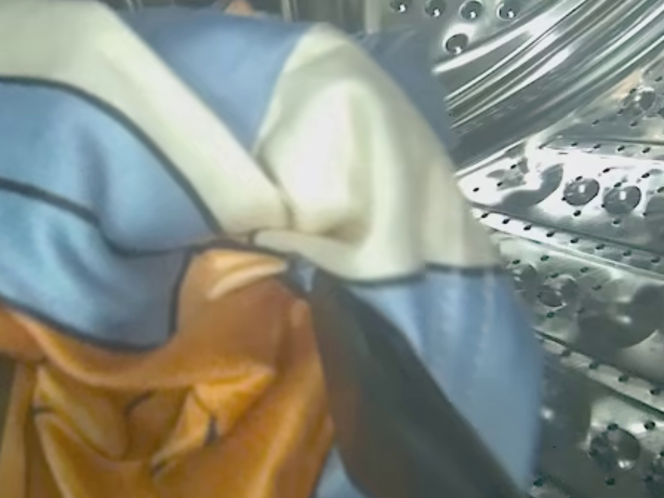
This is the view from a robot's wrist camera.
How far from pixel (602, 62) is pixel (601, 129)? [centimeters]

2.8

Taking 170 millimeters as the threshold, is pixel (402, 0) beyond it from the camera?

yep

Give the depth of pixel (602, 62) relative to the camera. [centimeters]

30.5

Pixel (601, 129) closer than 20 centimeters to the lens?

nope

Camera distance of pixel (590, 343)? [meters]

0.269

